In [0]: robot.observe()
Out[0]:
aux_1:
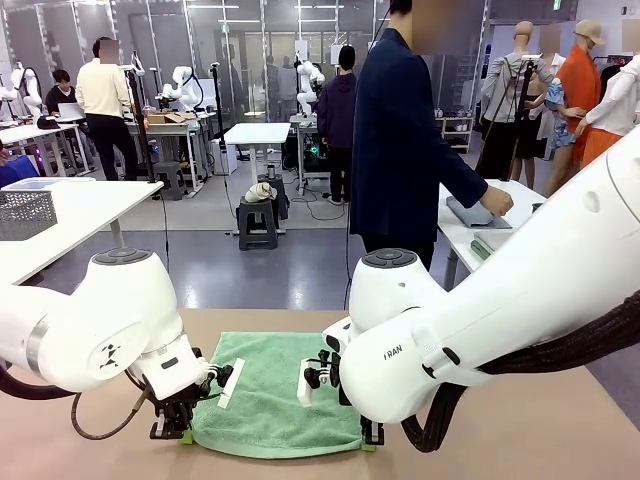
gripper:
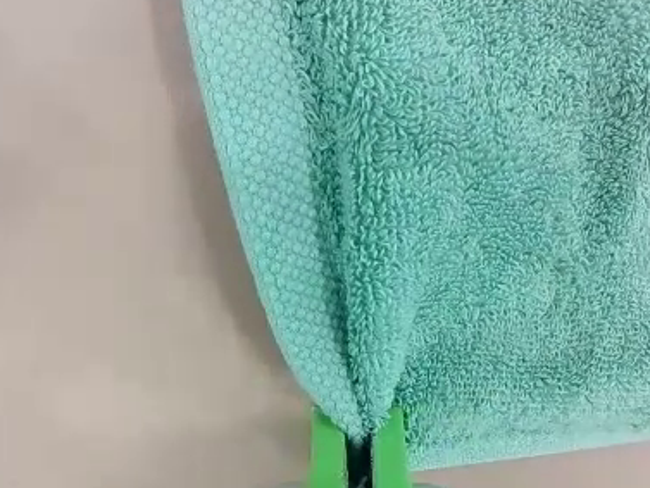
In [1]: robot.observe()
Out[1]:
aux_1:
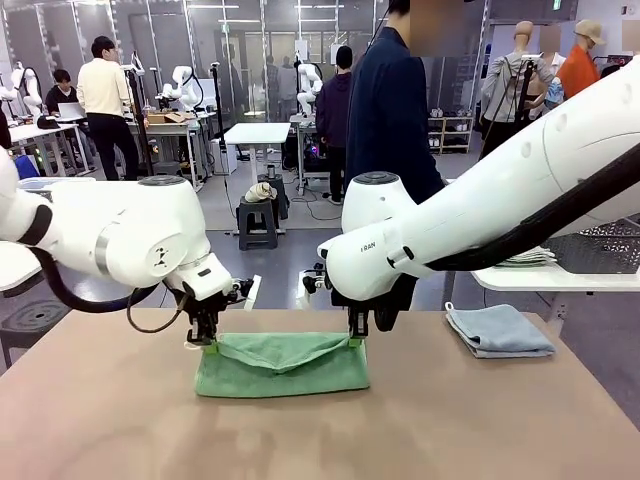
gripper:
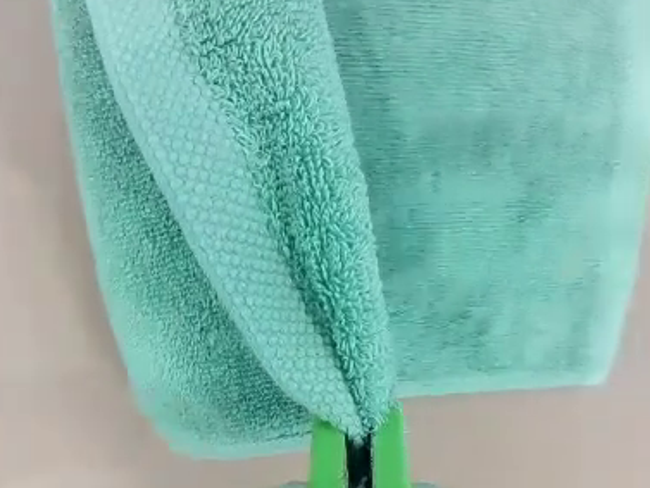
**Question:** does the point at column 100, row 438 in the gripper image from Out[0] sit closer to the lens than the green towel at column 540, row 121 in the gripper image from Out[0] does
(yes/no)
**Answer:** No

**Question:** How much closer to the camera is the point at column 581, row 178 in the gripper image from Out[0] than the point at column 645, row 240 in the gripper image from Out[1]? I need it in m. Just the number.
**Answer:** 0.099

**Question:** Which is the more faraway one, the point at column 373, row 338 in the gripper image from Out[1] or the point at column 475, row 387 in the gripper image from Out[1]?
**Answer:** point at column 475, row 387 in the gripper image from Out[1]

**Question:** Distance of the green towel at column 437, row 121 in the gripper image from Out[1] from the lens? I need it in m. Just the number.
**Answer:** 0.197

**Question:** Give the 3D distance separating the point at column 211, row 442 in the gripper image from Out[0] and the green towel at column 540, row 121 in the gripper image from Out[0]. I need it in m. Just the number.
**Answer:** 0.111

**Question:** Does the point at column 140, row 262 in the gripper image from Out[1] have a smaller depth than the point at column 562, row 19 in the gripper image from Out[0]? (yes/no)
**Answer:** No

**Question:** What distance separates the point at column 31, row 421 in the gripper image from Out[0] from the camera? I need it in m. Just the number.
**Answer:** 0.151

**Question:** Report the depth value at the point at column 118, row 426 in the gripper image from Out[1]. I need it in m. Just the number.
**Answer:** 0.217

